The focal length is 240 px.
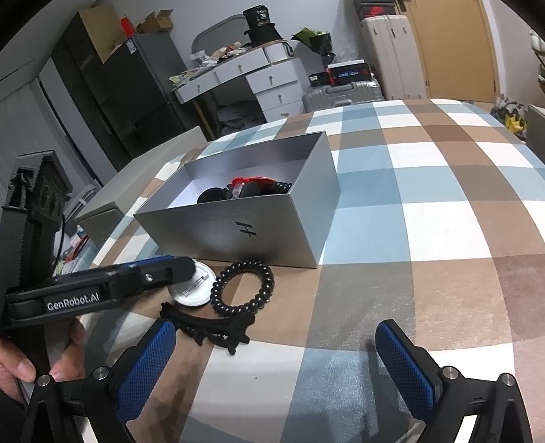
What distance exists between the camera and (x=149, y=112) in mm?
1803

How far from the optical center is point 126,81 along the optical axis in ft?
5.23

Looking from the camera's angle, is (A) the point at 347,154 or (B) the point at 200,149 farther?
(B) the point at 200,149

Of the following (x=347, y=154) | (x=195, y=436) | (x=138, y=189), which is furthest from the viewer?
(x=138, y=189)

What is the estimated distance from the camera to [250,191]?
203mm

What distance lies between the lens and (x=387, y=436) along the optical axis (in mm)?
68

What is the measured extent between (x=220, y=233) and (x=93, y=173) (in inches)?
134.12

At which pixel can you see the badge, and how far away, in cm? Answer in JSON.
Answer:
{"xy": [192, 288], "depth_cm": 17.7}

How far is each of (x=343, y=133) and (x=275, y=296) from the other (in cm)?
28.0

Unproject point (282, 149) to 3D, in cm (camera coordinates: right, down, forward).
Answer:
(0.9, -6.8, 21.9)

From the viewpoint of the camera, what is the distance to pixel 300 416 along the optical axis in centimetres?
9.2

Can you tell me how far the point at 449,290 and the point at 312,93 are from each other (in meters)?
1.40

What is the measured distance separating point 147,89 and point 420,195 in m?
2.19

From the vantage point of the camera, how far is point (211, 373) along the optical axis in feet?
0.42

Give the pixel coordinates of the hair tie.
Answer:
[243, 288]

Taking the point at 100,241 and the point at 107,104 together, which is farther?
the point at 107,104

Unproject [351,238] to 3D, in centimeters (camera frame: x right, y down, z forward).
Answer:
(6.1, 1.2, 17.6)

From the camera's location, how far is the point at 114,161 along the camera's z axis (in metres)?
2.38

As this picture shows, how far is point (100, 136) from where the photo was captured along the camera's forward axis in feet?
7.03
